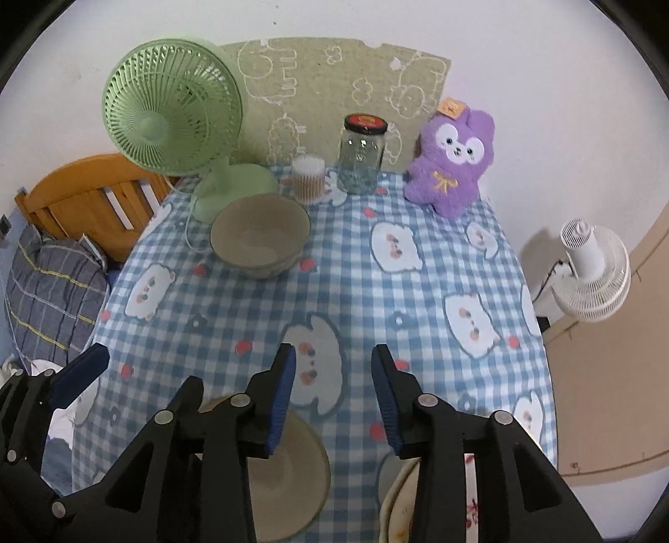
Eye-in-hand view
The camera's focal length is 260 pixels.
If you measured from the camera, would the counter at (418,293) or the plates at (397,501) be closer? plates
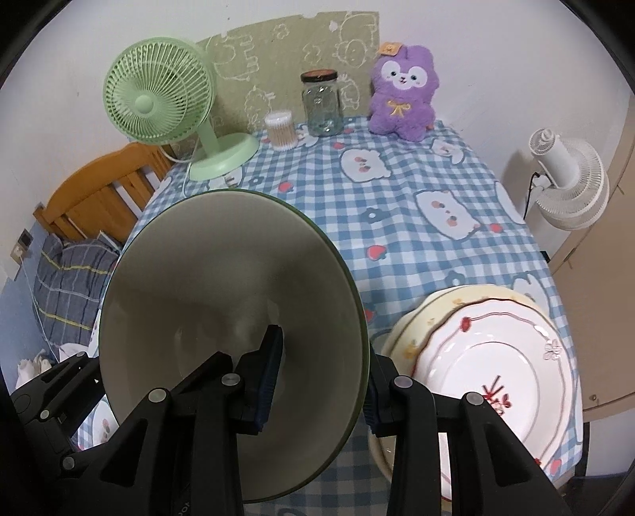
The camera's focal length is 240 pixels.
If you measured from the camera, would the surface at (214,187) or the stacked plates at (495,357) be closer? stacked plates at (495,357)
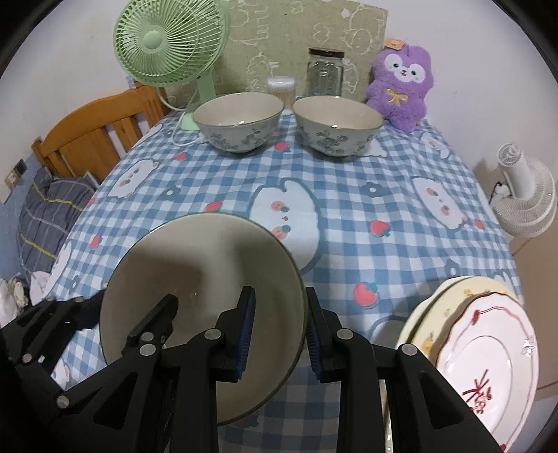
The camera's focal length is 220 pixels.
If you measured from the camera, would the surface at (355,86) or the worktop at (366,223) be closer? worktop at (366,223)
